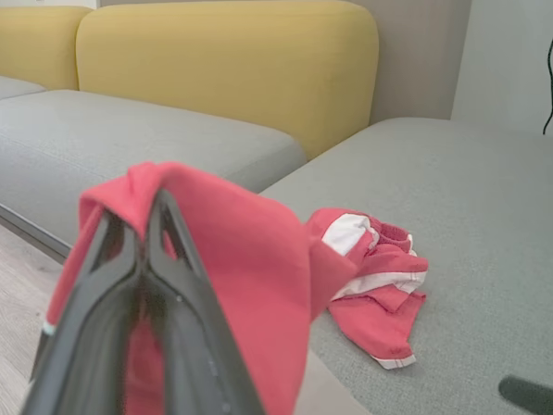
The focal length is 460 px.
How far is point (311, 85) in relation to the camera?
124.5 cm

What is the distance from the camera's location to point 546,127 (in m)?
1.524

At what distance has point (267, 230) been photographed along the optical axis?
12.1 cm

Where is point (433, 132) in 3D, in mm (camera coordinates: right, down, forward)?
(377, -191, 1233)

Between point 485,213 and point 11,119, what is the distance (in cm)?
121.5

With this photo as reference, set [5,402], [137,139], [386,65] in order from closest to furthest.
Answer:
[5,402] < [137,139] < [386,65]

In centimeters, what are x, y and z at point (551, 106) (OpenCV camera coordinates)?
(77.8, -30.0, 149.8)

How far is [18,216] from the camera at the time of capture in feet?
3.966

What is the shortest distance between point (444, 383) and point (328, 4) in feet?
3.445

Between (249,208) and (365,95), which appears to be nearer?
(249,208)

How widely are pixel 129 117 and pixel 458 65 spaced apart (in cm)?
100.8

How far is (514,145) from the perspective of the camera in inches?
45.71

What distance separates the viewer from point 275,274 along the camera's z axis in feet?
0.400

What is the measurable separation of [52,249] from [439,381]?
1011 millimetres

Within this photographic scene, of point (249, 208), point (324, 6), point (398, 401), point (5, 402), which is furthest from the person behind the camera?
point (324, 6)

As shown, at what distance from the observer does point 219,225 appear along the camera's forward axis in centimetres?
11.4

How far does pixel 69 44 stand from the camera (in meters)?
1.726

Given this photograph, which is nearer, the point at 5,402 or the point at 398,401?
the point at 398,401

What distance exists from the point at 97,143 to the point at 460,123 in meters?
0.942

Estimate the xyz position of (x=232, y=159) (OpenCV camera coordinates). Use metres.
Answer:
(-0.099, -0.107, 1.032)

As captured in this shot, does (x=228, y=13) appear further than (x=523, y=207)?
Yes

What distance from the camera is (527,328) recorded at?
579mm

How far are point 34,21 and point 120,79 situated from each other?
601mm
